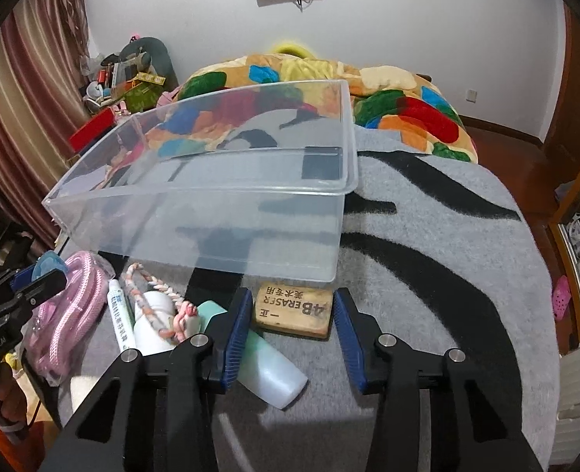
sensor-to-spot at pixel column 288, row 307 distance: 117mm
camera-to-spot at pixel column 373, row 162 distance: 206mm
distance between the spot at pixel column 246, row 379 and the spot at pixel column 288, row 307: 42mm
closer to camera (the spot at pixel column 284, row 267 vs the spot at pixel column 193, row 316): the spot at pixel column 193, row 316
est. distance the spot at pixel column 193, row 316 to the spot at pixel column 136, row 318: 40mm
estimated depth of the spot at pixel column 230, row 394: 100mm
